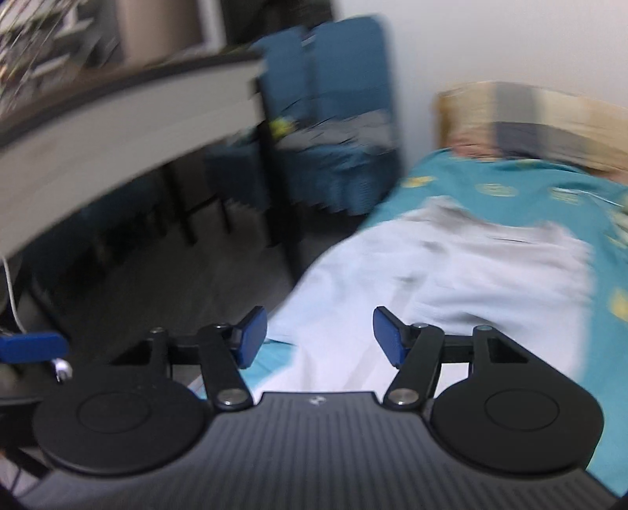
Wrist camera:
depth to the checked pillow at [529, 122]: 64.8 centimeters
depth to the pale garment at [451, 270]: 34.0 centimeters
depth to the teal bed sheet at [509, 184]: 56.2 centimeters
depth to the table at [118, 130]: 41.3 centimeters
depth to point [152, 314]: 100.8 centimeters
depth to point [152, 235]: 161.6 centimeters
